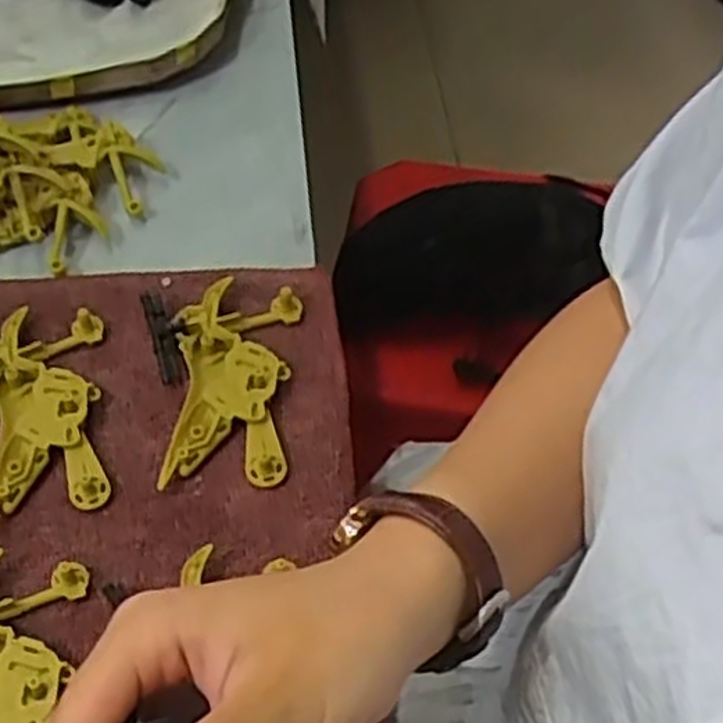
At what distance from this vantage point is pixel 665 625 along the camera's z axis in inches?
8.91

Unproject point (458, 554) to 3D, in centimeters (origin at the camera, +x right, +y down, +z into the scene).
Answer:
(2.8, 5.6, 27.6)

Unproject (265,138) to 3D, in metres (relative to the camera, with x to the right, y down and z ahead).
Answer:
(-0.053, -0.117, 0.530)

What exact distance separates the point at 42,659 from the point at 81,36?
381 millimetres

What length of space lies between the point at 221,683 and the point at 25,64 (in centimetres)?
38.5

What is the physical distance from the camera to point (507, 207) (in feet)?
2.84

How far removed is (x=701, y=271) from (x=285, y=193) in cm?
27.4

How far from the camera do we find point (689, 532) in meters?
0.22

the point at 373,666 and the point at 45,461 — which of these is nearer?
the point at 373,666

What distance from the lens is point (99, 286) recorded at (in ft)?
1.45

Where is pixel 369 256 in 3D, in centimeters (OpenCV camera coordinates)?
(0.4, -8.8, 86.4)

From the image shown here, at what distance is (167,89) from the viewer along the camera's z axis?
1.755 ft

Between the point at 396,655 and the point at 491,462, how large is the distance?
0.270 ft

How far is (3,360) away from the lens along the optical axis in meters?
0.40

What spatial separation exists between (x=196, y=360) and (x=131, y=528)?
84 mm

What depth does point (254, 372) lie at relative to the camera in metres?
0.40

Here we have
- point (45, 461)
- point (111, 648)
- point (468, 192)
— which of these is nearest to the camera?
point (111, 648)

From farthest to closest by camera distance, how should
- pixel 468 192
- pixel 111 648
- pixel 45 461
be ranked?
1. pixel 468 192
2. pixel 45 461
3. pixel 111 648

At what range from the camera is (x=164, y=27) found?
0.57 meters

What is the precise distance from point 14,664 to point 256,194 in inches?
10.84

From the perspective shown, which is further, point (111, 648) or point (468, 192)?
point (468, 192)

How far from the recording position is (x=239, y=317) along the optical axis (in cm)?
42.1
